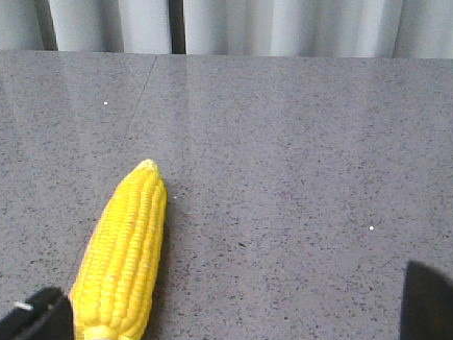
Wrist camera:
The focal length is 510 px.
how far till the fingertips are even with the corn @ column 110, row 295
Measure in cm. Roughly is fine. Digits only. 15
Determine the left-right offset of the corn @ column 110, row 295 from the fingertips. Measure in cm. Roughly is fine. 7 to the left
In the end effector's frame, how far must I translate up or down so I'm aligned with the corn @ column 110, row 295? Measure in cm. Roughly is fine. 9 down
